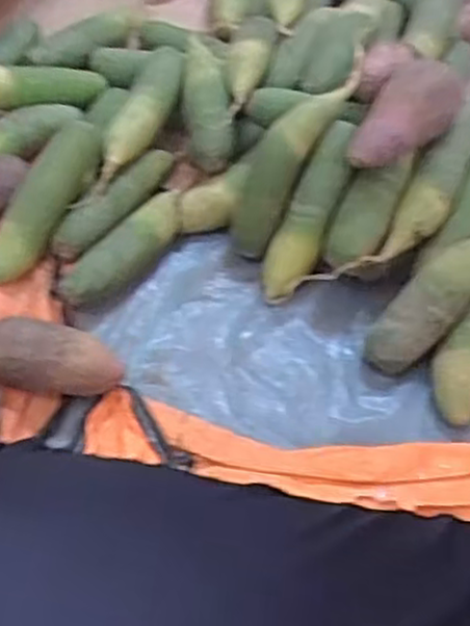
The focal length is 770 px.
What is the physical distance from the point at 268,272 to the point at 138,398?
0.21 meters

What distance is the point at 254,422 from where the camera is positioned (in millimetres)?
823

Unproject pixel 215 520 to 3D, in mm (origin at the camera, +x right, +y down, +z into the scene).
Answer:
(-9, 90, 335)

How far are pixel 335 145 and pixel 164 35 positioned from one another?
0.33m

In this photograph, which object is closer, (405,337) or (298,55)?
(405,337)

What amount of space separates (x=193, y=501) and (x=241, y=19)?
902mm

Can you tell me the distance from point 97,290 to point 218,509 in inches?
21.17

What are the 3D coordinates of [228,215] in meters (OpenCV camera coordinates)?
(-0.010, -0.115, 0.926)

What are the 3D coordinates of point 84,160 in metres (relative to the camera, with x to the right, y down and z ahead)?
(-0.173, -0.175, 0.877)

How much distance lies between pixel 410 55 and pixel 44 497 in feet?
2.51

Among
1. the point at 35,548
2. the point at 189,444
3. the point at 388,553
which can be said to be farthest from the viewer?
the point at 189,444

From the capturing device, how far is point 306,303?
0.92 metres

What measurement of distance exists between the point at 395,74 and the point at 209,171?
9.13 inches

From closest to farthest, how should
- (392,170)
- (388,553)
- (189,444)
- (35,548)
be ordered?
(35,548), (388,553), (189,444), (392,170)

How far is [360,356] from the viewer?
0.89 m

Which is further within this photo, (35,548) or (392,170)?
(392,170)

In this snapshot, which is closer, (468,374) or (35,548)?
(35,548)

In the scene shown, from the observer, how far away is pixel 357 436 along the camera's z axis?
0.83m

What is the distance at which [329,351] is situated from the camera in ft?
2.92

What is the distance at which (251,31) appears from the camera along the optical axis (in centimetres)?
99.9

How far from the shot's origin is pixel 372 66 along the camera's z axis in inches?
35.95

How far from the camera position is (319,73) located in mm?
987

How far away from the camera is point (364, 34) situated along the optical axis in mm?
950
